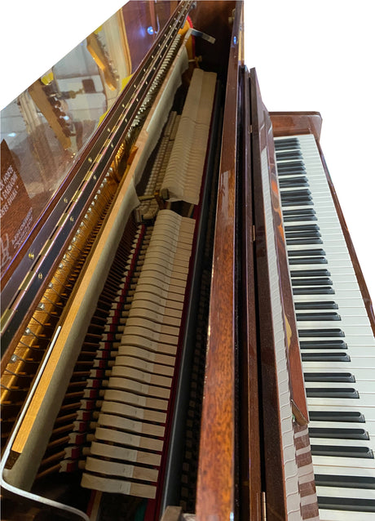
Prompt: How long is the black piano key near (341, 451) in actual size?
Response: 9.2 centimetres

